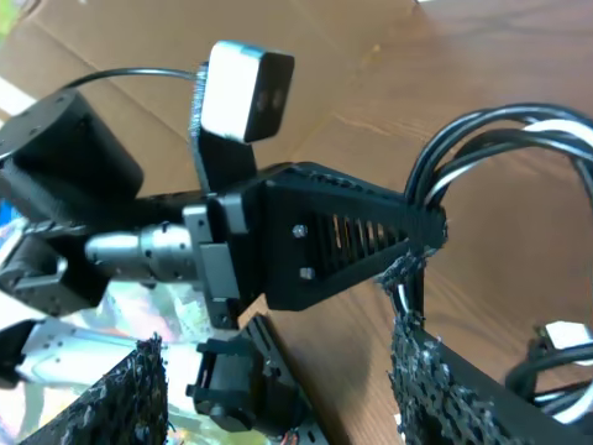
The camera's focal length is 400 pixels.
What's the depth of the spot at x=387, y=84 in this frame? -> ~84.9 cm.
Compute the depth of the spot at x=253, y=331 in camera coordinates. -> ~65.8 cm.
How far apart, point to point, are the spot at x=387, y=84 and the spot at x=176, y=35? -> ~44.8 cm.
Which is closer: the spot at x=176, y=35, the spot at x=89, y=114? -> The spot at x=89, y=114.
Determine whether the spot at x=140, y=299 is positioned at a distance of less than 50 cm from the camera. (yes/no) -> No.
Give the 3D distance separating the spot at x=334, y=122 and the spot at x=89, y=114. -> ~76.6 cm.
